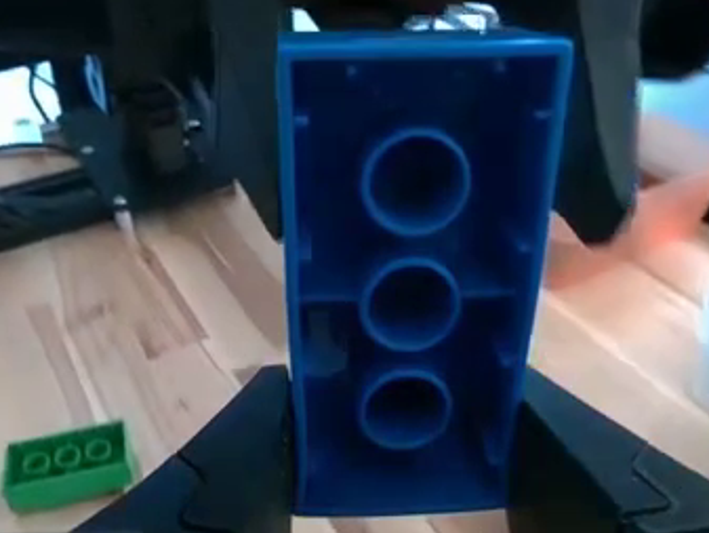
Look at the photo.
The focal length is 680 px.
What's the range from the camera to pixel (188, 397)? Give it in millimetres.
418 millimetres
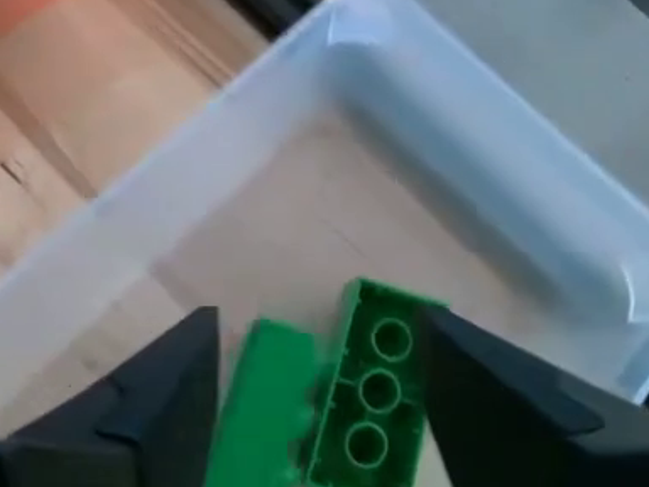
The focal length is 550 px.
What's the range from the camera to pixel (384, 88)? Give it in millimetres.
188 millimetres
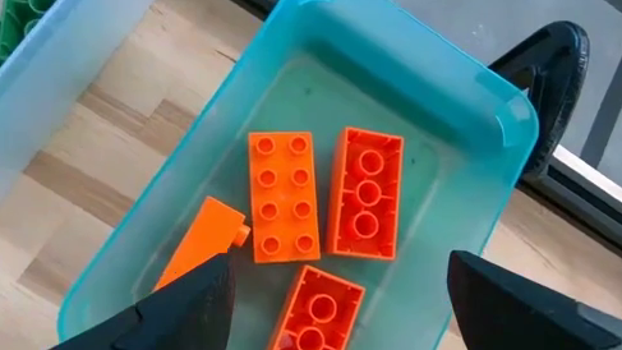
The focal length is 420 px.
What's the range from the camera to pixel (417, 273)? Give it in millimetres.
230 millimetres
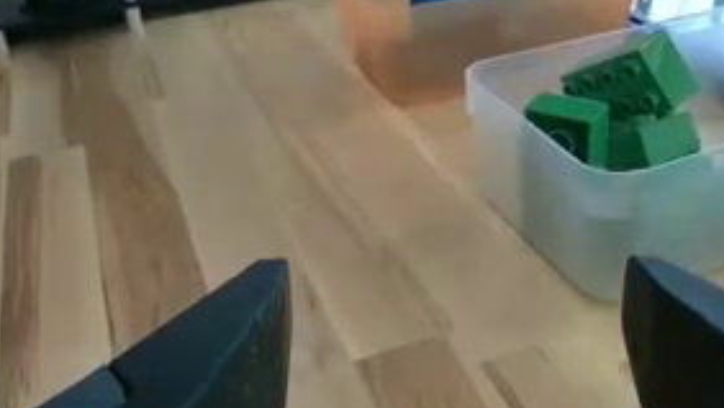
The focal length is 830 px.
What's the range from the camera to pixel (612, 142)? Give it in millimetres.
374 millimetres
